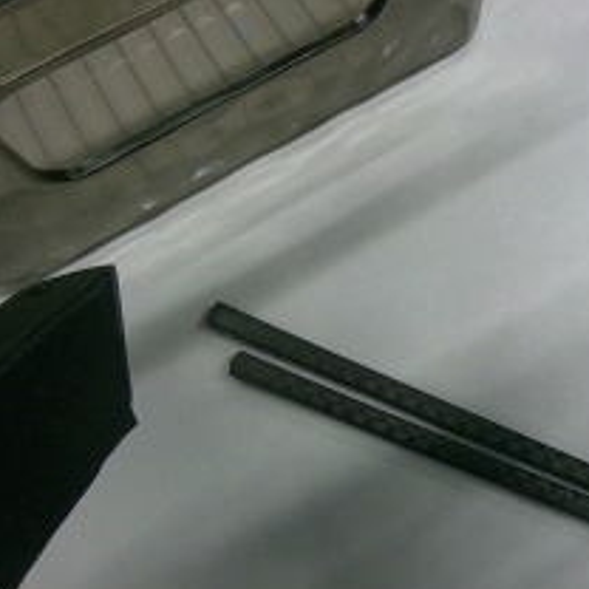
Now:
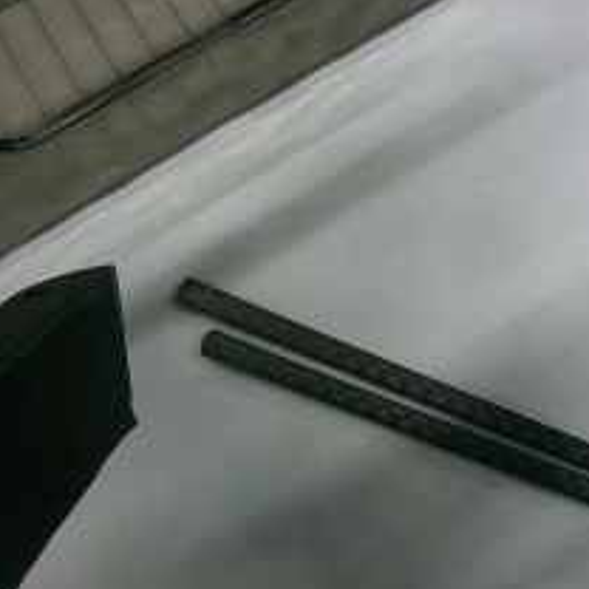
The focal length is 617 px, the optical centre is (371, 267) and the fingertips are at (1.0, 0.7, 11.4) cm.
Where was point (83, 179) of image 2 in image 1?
[121, 209]
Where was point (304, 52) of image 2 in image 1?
[330, 97]
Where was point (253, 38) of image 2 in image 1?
[284, 84]
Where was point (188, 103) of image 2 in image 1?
[221, 140]
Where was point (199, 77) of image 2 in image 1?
[233, 118]
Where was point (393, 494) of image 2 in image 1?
[391, 503]
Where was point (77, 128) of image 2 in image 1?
[124, 162]
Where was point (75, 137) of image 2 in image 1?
[117, 170]
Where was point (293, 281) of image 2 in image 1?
[314, 307]
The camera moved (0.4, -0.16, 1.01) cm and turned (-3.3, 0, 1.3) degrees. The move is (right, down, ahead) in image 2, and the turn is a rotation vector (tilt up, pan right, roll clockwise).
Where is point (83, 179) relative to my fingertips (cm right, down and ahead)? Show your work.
Match in image 1: (121, 209)
Lens distortion: small
Corrected for the turn = (121, 209) rotated by (3.3, 0, -1.3) degrees = (118, 179)
Shift in x = 118 - 83 = 35 px
Pixels from centre = 118 - 371 = -253 px
Depth = (focal length × move right - pixels from centre × move ahead) / shift = (617 × 0.4 - (-253) × 1.01) / 35 = (246.8 - (-255.53)) / 35 = 502.33 / 35 = 14.4 cm
Right of the camera = (x - centre x) × depth / focal length = (83 - 371) × 14.4 / 617 = -6.7 cm
Down from the camera = (y - centre y) × depth / focal length = (179 - 267) × 14.4 / 617 = -2.1 cm
From the fingertips = (right, down, depth) - fingertips = (-6.7, -2.1, 14.4) - (1.0, 0.7, 11.4) = (-7.7, -2.8, 3.0) cm
Would closing now pinch that exact spot? no
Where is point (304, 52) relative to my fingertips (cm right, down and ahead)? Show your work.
Match in image 1: (330, 97)
Lens distortion: small
Corrected for the turn = (330, 97) rotated by (3.3, 0, -1.3) degrees = (325, 59)
Shift in x = 325 - 304 = 21 px
Pixels from centre = 325 - 371 = -46 px
Depth = (focal length × move right - pixels from centre × move ahead) / shift = (617 × 0.4 - (-46) × 1.01) / 21 = (246.8 - (-46.46)) / 21 = 293.26 / 21 = 14.0 cm
Right of the camera = (x - centre x) × depth / focal length = (304 - 371) × 14.0 / 617 = -1.5 cm
Down from the camera = (y - centre y) × depth / focal length = (52 - 267) × 14.0 / 617 = -4.9 cm
From the fingertips = (right, down, depth) - fingertips = (-1.5, -4.9, 14.0) - (1.0, 0.7, 11.4) = (-2.5, -5.6, 2.6) cm
Would closing now pinch that exact spot? no
